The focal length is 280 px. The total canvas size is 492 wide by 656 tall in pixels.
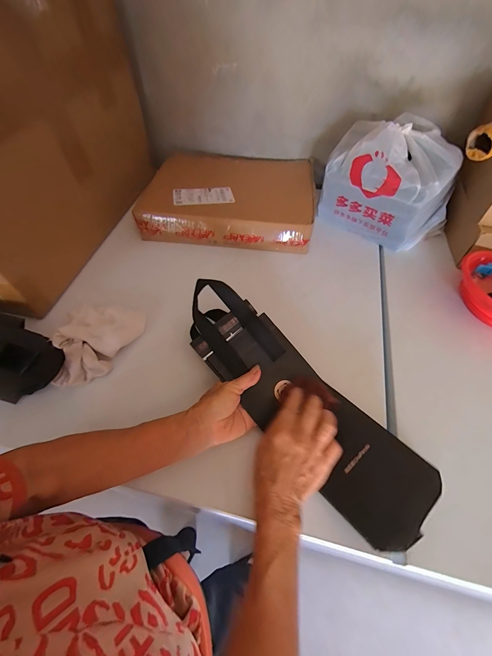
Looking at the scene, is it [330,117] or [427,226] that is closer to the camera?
[427,226]

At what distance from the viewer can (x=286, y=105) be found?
0.677 m

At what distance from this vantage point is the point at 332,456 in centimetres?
33.4

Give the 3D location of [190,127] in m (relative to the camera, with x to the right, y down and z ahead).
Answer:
(-0.151, -0.545, 0.774)

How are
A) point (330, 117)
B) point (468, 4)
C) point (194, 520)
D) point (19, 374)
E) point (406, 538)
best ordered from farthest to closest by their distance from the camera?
1. point (194, 520)
2. point (330, 117)
3. point (468, 4)
4. point (19, 374)
5. point (406, 538)

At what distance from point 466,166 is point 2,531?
0.856 metres

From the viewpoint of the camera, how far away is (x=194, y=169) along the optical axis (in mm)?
676

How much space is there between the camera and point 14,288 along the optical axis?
0.445 meters

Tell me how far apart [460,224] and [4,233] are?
31.86 inches

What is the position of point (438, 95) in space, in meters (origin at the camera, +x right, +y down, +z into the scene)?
(0.407, -0.491, 0.600)

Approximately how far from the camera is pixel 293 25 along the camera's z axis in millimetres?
562

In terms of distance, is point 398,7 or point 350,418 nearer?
point 350,418

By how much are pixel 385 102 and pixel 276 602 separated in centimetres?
88.5

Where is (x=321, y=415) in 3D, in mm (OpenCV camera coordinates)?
(93, 107, 348)

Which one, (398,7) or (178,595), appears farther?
(398,7)

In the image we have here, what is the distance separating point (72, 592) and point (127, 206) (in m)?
0.687

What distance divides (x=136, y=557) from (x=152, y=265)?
482 millimetres

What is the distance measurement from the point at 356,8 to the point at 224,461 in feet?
2.704

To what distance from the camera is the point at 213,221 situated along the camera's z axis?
564 mm

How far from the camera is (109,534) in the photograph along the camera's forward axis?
303 millimetres

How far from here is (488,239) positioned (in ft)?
1.705

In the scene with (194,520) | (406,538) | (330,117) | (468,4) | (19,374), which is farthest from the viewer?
(194,520)

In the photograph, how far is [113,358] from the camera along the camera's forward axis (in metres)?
0.448
